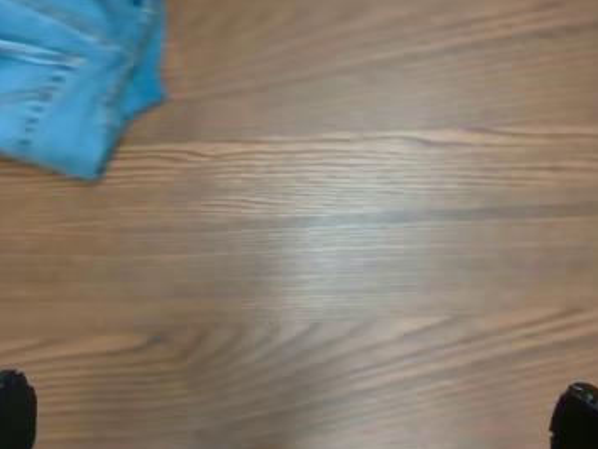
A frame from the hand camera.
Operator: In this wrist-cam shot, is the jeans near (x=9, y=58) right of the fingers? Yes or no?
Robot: no
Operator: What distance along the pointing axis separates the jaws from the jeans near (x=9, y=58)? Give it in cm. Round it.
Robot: 37 centimetres
